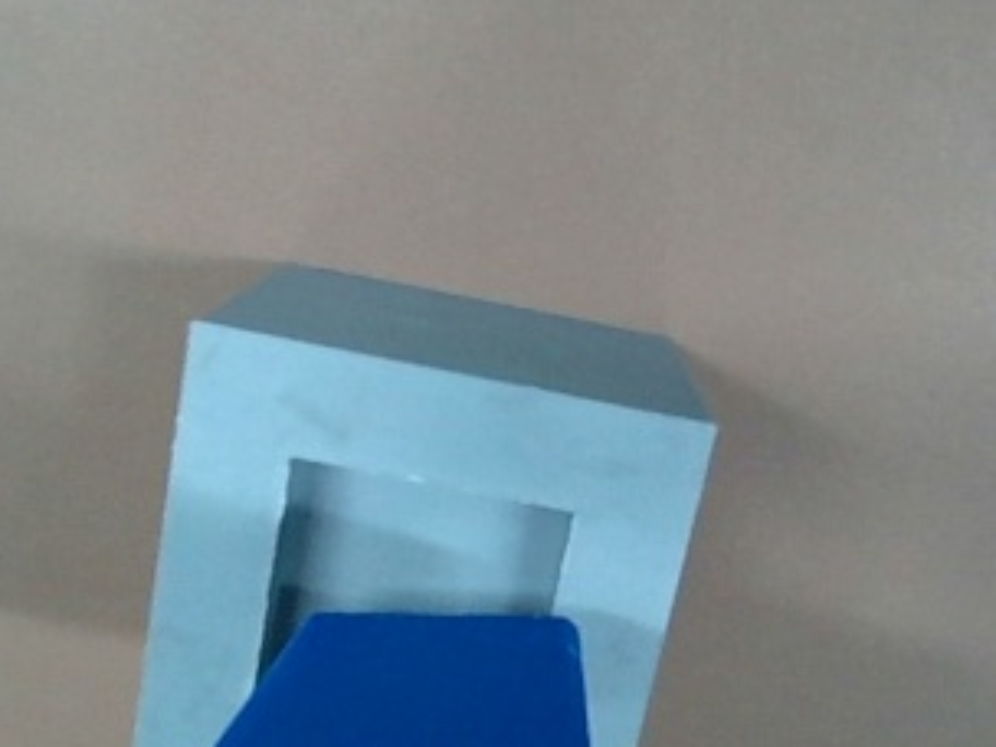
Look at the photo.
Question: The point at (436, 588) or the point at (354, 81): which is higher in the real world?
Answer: the point at (436, 588)

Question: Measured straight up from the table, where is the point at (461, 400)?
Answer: 8 cm

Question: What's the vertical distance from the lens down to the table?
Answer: 28 cm

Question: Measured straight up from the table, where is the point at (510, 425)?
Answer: 8 cm

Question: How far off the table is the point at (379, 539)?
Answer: 7 cm

